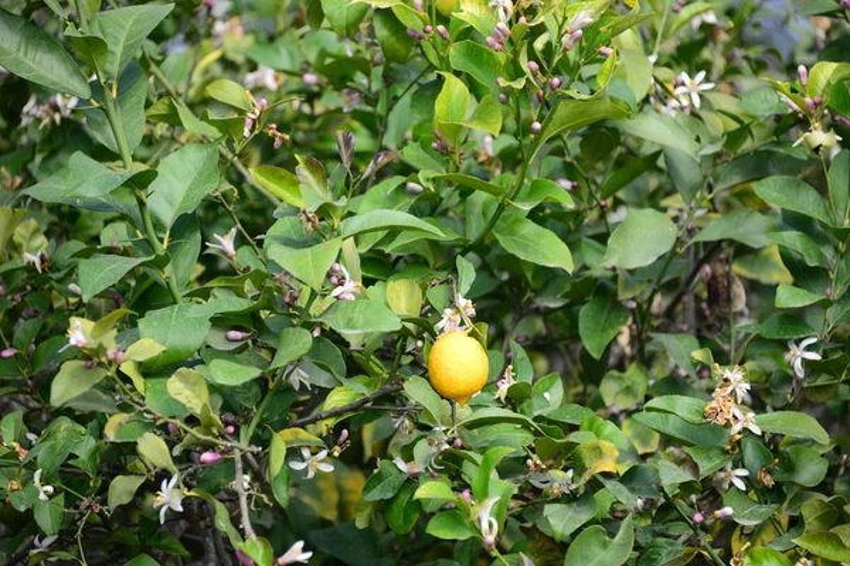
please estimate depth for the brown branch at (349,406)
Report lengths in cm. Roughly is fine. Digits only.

172

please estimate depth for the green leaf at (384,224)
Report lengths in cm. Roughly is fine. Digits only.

156

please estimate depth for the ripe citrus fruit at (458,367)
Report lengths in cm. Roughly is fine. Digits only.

159

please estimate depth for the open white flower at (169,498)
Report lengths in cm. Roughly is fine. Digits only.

159

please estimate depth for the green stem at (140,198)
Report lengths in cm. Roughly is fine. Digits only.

171

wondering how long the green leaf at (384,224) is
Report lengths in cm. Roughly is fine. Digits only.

10

